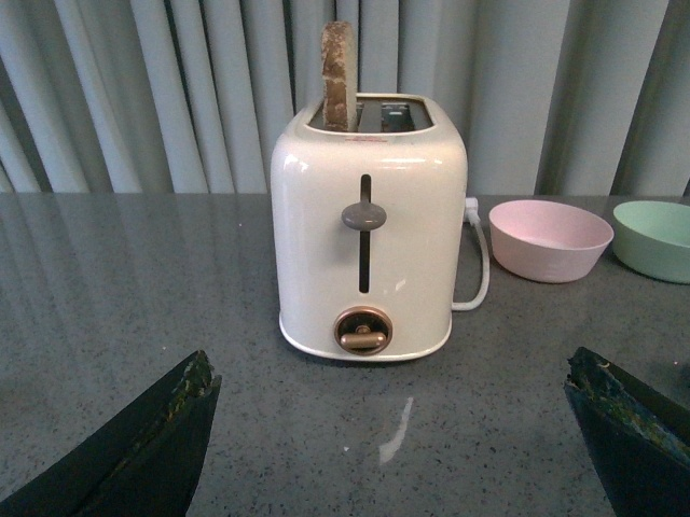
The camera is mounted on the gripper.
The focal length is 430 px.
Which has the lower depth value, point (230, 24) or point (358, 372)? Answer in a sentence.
It's point (358, 372).
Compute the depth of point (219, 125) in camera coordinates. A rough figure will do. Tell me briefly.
Maybe 23 inches.
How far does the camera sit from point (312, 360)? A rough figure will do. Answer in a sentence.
I'd say 13 inches.
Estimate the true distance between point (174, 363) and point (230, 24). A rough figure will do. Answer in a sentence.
The distance is about 16 inches.
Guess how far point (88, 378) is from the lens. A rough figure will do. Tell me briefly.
12 inches, roughly.
